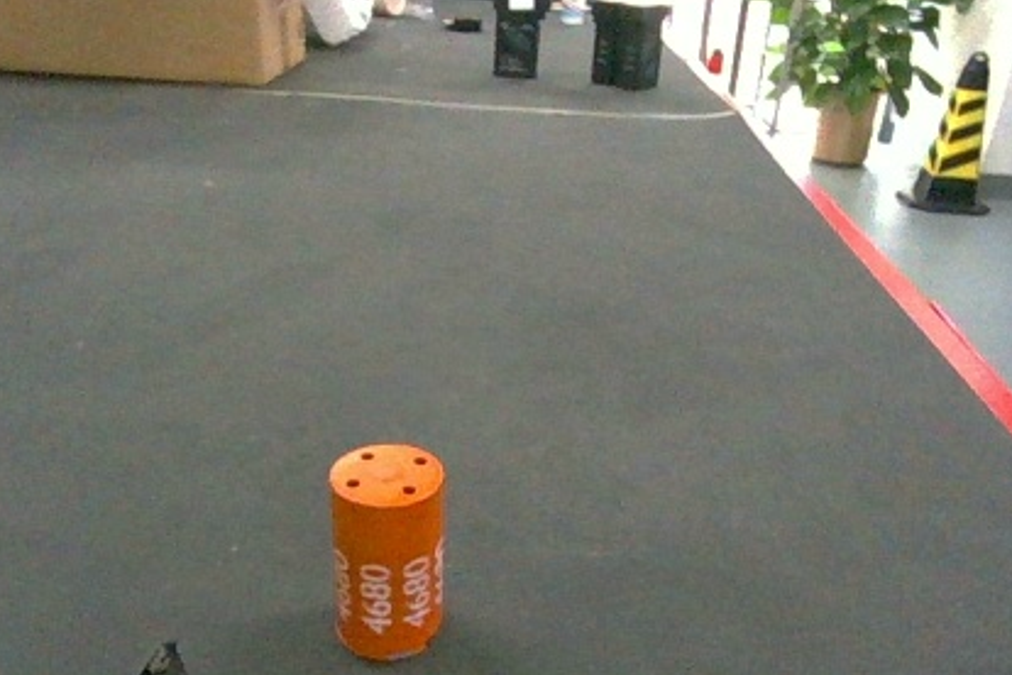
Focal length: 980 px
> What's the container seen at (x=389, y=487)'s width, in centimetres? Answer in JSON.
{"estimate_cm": 4.2}
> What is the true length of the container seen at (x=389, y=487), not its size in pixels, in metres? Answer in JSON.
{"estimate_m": 0.085}
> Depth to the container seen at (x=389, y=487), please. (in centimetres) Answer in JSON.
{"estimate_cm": 36.9}
